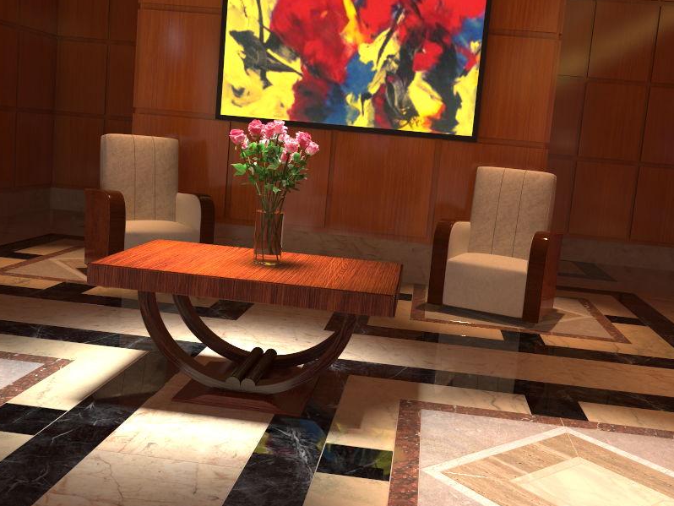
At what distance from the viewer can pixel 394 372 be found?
3558 mm

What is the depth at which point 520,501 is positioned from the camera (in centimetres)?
237

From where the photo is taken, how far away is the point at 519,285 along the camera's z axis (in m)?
4.67

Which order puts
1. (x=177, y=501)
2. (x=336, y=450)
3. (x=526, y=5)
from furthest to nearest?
(x=526, y=5)
(x=336, y=450)
(x=177, y=501)

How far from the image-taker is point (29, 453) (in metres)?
2.43

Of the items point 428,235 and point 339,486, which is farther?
point 428,235

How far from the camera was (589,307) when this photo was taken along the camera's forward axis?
216 inches

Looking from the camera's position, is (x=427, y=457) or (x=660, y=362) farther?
(x=660, y=362)

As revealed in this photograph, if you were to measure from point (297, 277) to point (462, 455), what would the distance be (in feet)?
2.93

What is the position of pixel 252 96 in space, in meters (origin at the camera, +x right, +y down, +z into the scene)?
(-0.64, -1.19, 5.69)

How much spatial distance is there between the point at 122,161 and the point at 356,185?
1726 millimetres

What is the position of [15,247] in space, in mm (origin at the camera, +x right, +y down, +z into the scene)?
(-2516, -41, 5922)

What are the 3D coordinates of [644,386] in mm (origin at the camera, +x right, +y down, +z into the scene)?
(1510, 656, 3667)

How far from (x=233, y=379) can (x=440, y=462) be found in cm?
88

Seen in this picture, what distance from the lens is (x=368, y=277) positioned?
3.02 metres

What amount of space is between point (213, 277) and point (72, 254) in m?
3.45

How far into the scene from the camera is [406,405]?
314cm

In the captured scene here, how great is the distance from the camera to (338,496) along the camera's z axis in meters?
2.31

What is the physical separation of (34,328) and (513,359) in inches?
97.1

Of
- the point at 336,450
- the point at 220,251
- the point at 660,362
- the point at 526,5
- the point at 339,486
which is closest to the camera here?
the point at 339,486

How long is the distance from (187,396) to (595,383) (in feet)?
6.48

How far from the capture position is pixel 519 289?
4.67 meters

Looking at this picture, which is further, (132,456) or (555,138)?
(555,138)
